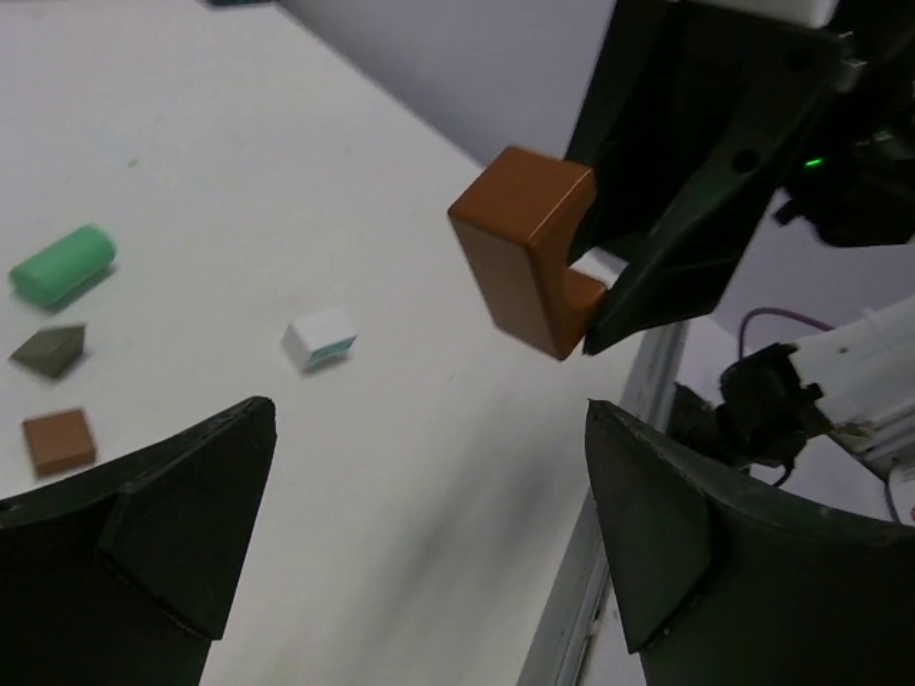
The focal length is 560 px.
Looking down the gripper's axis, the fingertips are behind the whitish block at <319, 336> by 189 mm.
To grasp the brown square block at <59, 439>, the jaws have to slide left.
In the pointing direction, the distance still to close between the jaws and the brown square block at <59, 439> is 73 mm.
